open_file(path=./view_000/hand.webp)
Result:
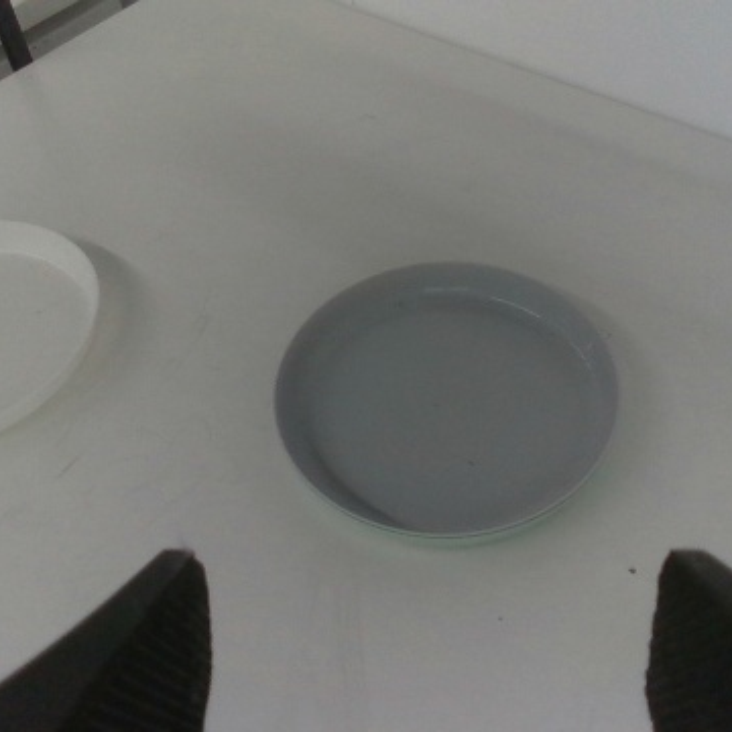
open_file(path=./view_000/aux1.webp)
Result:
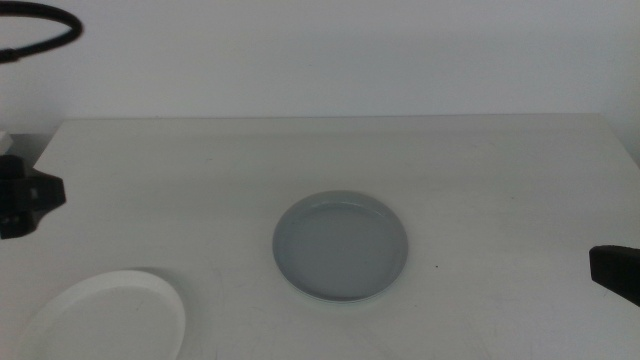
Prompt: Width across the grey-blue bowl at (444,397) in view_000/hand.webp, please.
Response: 18.5 centimetres.

